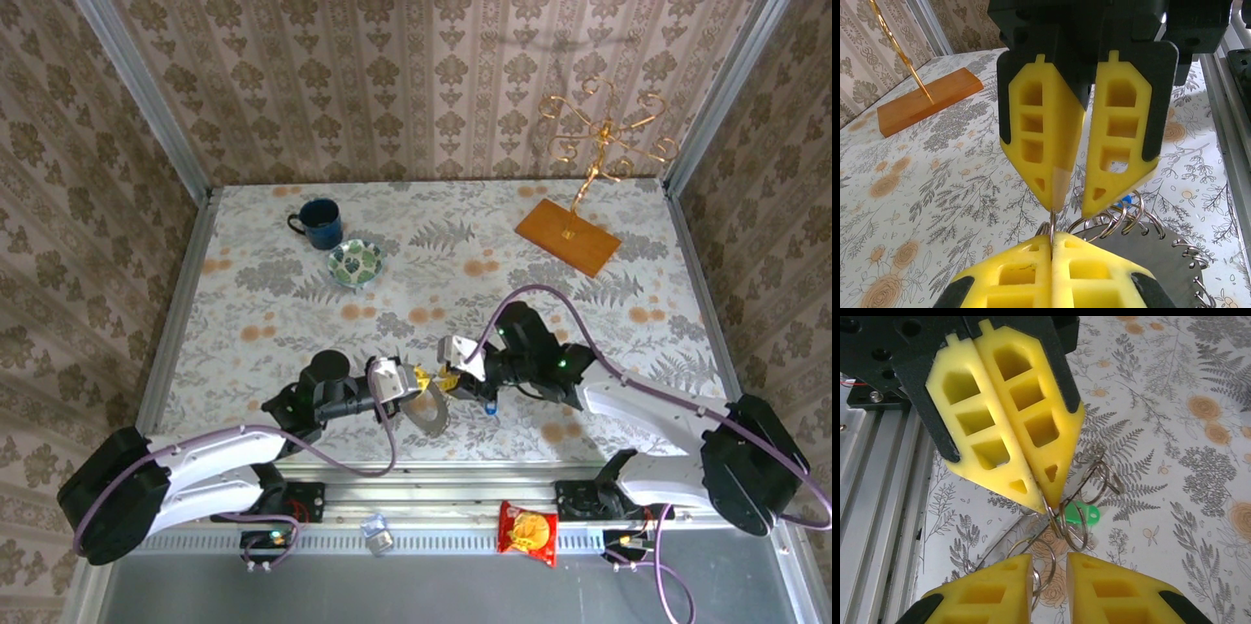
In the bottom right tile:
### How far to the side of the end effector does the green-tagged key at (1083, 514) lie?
right 0.034 meters

